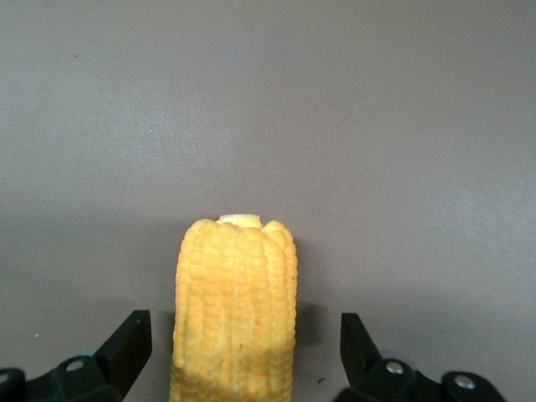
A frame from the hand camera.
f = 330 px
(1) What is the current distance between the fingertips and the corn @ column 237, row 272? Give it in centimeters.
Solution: About 6 centimeters.
